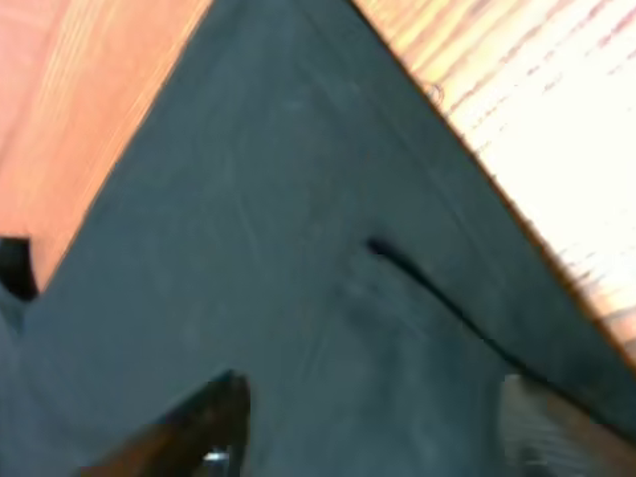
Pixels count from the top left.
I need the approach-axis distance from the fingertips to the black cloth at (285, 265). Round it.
12 centimeters.

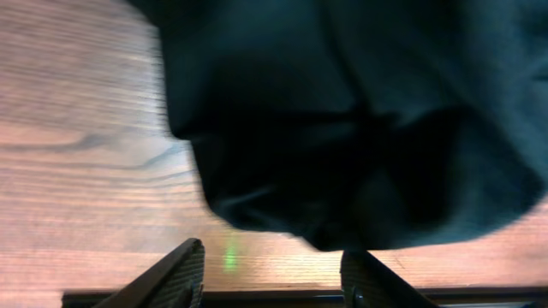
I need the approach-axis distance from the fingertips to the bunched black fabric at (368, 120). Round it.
5 centimeters.

